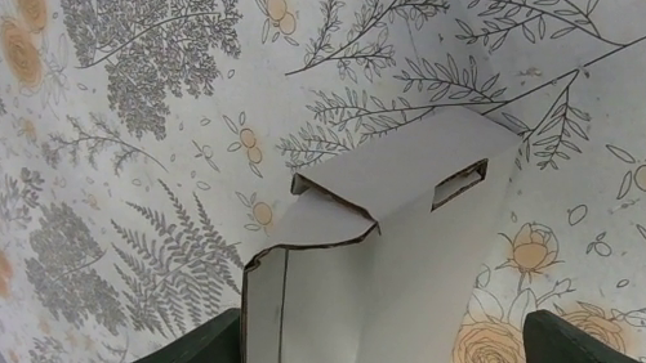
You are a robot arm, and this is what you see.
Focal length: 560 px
> How close are the fingertips to the white cardboard paper box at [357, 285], distance-wise?
Looks like 2.0 cm.
